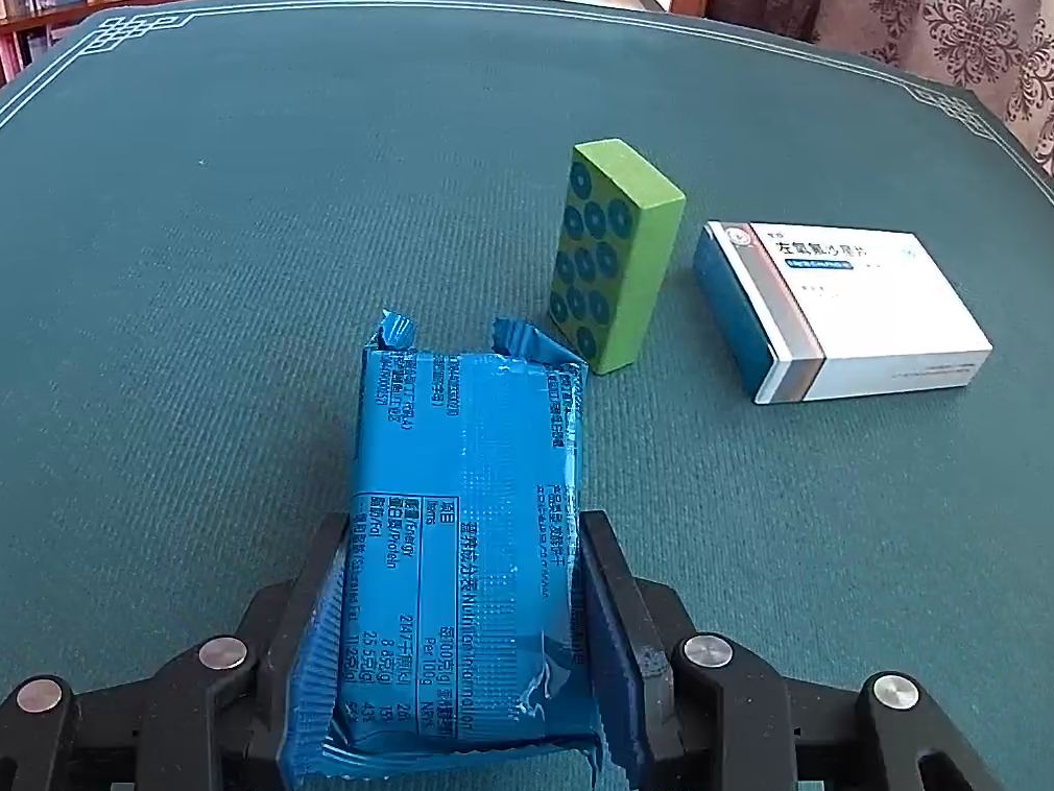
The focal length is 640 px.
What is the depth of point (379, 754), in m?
0.088
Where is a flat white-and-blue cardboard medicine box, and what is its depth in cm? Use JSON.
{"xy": [843, 308], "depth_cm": 17.8}
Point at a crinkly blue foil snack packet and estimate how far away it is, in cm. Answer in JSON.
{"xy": [468, 548], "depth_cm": 10.5}
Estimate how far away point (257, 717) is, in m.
0.067
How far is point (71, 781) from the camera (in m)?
0.053
